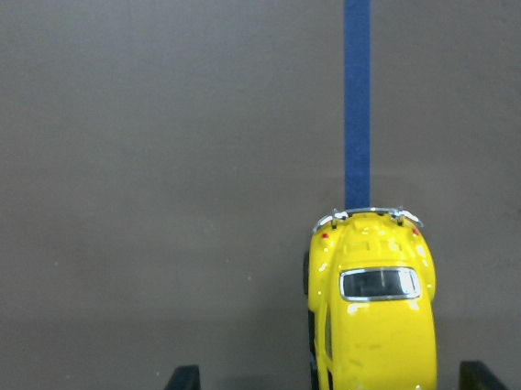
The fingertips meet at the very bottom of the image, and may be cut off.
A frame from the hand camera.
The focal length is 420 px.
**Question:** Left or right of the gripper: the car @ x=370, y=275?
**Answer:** The car @ x=370, y=275? right.

